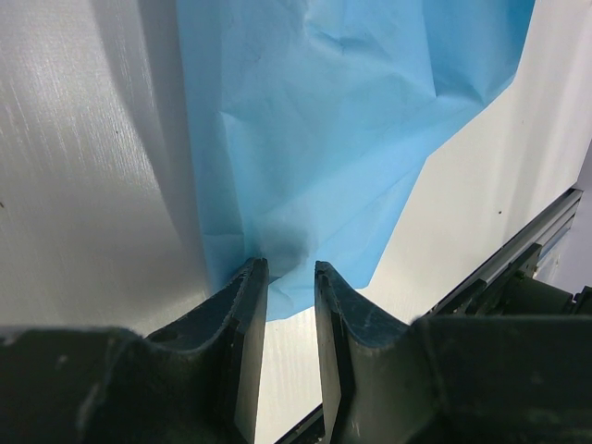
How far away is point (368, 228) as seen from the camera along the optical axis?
0.627 ft

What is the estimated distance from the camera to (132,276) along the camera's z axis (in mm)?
116

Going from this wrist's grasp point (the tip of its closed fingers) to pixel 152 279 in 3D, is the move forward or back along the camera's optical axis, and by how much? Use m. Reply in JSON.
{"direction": "back", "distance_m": 0.028}

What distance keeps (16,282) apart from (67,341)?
81 mm

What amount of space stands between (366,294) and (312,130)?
0.117 m

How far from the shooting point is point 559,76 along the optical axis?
339mm

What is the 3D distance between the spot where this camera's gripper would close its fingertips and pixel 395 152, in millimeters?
83

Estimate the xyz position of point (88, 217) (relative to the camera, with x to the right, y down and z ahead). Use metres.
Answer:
(-0.059, -0.002, 0.102)

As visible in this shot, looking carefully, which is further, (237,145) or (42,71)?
(237,145)

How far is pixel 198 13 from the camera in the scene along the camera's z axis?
103 millimetres

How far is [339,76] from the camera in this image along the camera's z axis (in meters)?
0.148

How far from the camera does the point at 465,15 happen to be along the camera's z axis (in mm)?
192

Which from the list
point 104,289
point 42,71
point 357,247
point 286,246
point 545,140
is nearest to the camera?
point 42,71

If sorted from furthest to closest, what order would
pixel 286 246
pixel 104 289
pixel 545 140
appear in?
pixel 545 140, pixel 286 246, pixel 104 289

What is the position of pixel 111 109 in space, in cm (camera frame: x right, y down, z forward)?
(-5.0, -3.1, 9.7)

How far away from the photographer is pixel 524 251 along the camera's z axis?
18.27 inches

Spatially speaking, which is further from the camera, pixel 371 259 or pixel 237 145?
pixel 371 259

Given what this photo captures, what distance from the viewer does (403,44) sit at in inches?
6.53

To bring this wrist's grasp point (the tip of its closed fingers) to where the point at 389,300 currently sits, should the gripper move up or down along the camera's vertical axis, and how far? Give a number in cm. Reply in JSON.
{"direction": "down", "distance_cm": 3.4}

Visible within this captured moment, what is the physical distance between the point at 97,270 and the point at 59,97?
49mm

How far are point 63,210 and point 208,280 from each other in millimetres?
56

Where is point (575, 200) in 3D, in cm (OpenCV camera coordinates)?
(46.5, -4.0, 59.8)

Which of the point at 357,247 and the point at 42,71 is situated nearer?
the point at 42,71

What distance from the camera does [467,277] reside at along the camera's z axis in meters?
0.356

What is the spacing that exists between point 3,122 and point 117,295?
2.25 inches

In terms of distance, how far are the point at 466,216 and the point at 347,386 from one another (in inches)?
10.66

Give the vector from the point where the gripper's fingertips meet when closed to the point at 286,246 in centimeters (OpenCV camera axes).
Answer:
(-0.1, -0.9, 0.8)
